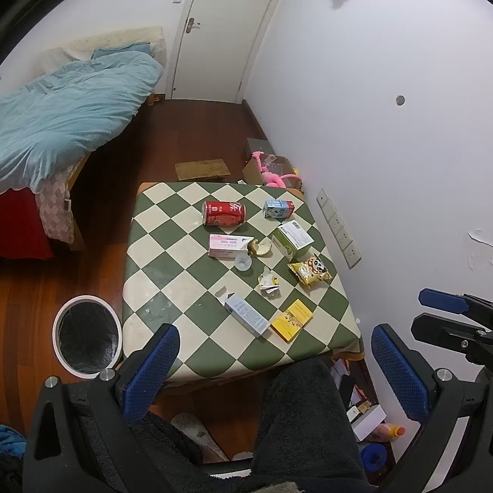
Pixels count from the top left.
Question: Would the white-rimmed bin located at (86, 334) sit on the right once the photo is rotated through 180 degrees?
Answer: Yes

Question: With pixel x increasing to the right, is the white-rimmed bin located at (86, 334)'s x-coordinate minus the image centre's x negative or positive?
Answer: Negative

